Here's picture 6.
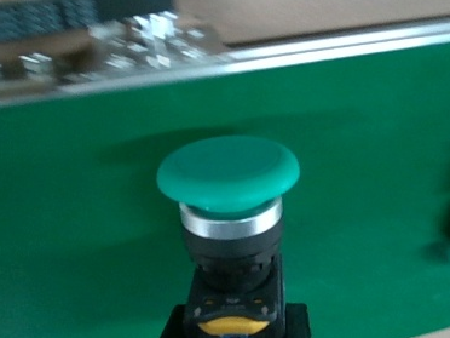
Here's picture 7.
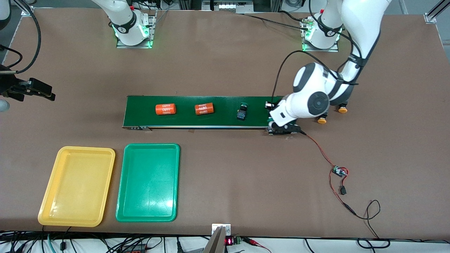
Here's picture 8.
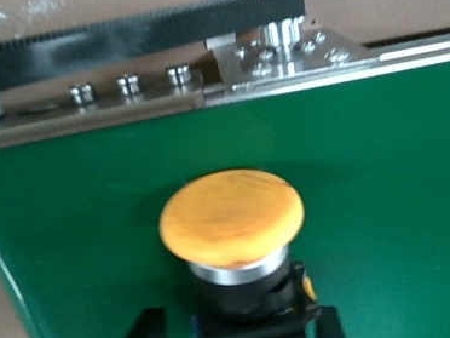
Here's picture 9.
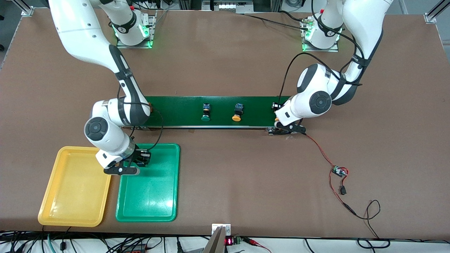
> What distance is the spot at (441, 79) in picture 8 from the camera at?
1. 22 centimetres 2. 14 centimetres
2
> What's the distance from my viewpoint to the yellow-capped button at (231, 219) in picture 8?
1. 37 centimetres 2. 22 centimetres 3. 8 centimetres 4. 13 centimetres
4
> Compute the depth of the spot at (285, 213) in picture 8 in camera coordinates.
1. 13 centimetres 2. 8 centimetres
1
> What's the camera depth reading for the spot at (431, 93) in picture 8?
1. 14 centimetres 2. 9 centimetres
1
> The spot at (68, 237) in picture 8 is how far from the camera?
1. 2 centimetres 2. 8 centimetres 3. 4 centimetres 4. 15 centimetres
4
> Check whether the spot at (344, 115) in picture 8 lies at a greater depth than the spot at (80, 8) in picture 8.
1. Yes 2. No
2
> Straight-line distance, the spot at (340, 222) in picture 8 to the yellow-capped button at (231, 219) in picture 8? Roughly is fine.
4 centimetres.
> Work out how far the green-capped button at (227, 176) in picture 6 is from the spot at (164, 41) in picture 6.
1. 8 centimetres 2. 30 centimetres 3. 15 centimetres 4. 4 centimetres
1
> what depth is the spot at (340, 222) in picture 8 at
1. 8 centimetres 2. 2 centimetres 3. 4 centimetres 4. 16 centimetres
4
